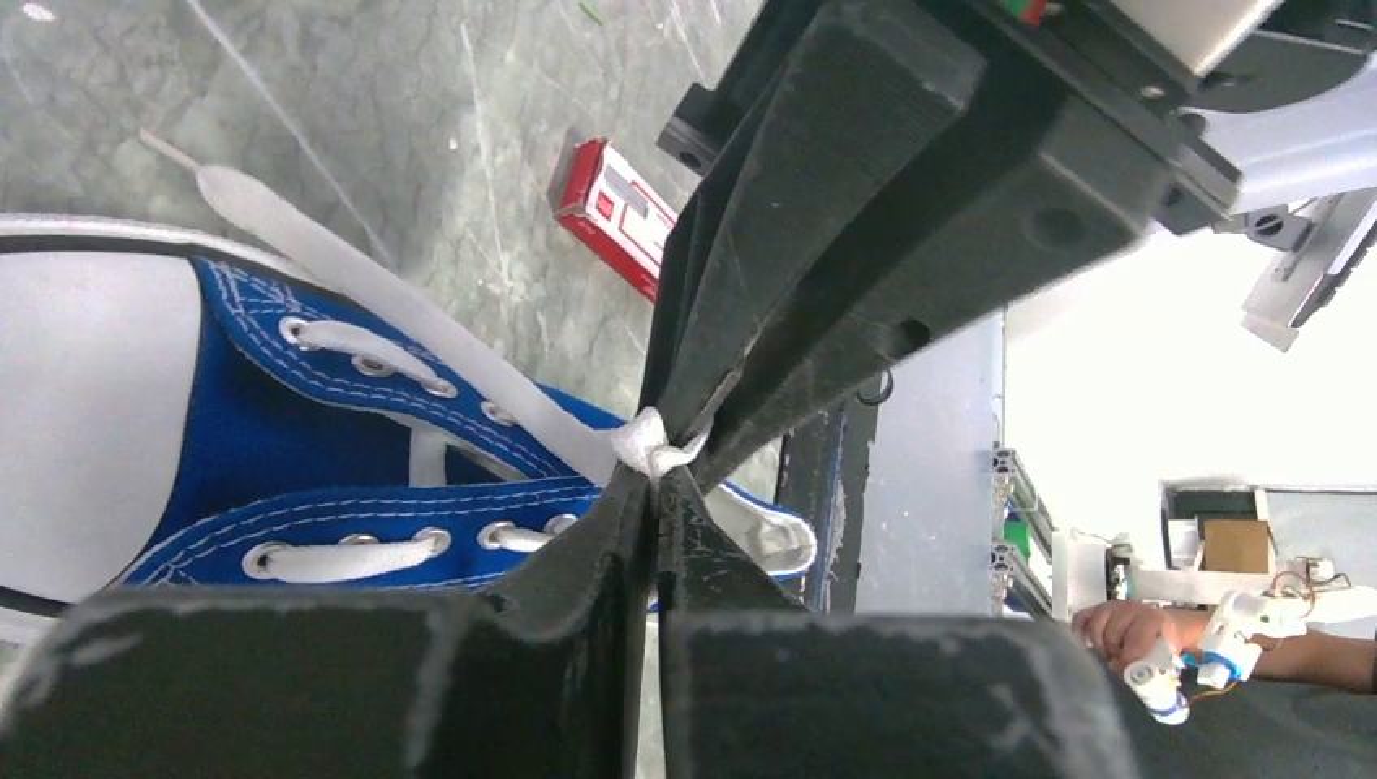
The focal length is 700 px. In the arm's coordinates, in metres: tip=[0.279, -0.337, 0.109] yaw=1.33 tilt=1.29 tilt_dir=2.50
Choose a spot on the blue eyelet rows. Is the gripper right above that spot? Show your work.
Blue eyelet rows: at (375, 365)
Where the gripper would land: (523, 482)
Offset right in the picture ≈ -0.032 m
Offset up in the picture ≈ 0.026 m
Picture right, in the arm's axes = (cos(yaw), sin(yaw)) = (cos(1.33), sin(1.33)) = (0.238, 0.971)
Picture up, in the arm's axes = (-sin(yaw), cos(yaw)) = (-0.971, 0.238)
Move = offset right × picture right + offset up × picture up = -0.032 × (0.238, 0.971) + 0.026 × (-0.971, 0.238) = (-0.033, -0.025) m
New position = tip + move = (0.279, -0.337) + (-0.033, -0.025) = (0.246, -0.362) m
Distance to move = √((-0.033)² + (-0.025)²) = 0.041 m
Lined up (within 0.02 m)? 0.041 ≥ 0.02, so no
